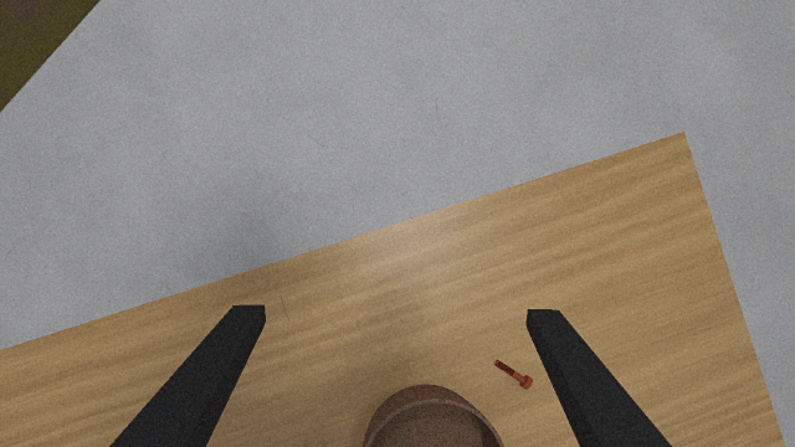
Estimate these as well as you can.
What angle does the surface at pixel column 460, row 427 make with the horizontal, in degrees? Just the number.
0
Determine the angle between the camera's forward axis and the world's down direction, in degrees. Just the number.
5
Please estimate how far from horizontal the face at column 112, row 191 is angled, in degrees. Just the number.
0
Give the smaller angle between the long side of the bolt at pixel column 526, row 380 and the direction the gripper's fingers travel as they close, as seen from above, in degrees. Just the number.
33
